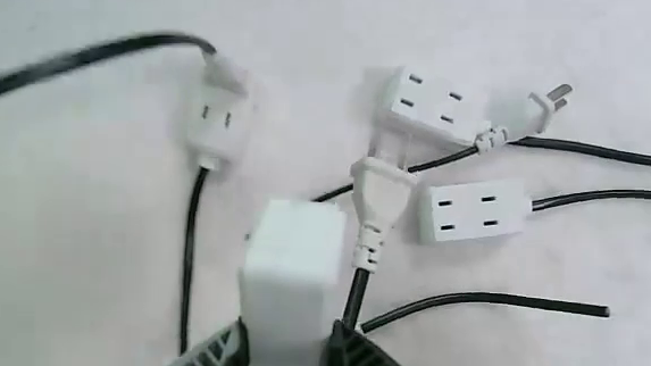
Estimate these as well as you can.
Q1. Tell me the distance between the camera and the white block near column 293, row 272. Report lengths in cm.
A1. Roughly 10.7 centimetres

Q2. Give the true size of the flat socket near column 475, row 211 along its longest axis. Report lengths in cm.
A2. Roughly 6.1 centimetres

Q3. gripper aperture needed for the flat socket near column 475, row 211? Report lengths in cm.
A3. Roughly 2.8 centimetres

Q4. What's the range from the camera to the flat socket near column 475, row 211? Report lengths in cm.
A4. Roughly 26.2 centimetres

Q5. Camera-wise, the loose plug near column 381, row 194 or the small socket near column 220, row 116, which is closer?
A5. The loose plug

